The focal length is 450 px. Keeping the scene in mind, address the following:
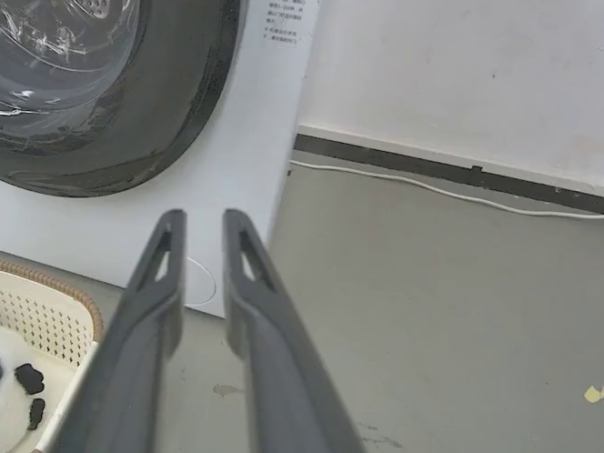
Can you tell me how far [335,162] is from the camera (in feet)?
3.53

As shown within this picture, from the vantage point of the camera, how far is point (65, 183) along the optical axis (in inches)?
18.35

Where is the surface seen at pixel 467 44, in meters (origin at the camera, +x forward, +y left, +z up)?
(0.897, -0.300, 0.340)

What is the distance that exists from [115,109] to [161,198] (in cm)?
13.8

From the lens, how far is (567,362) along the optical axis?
2.596 feet

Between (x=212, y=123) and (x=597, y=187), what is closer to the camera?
(x=212, y=123)

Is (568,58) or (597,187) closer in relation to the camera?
(568,58)

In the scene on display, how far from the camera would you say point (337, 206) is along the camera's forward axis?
972 millimetres

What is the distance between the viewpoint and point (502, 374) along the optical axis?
751 millimetres

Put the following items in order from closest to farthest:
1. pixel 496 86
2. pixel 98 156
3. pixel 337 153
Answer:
1. pixel 98 156
2. pixel 496 86
3. pixel 337 153

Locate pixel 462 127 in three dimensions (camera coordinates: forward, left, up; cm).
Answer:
(101.0, -32.3, 20.6)

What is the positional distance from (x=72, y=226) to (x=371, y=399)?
0.48 meters

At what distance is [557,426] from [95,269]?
682 millimetres

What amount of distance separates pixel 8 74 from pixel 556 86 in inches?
37.17

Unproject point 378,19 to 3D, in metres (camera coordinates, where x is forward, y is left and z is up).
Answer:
(0.879, -0.144, 0.393)

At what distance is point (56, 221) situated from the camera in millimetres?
580

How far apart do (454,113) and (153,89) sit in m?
0.75

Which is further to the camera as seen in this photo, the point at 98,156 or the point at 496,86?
the point at 496,86

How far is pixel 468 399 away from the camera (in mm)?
707

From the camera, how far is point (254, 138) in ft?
1.48

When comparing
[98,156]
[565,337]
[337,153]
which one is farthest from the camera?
[337,153]

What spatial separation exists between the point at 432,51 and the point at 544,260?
446 millimetres

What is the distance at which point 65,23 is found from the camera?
0.43 metres
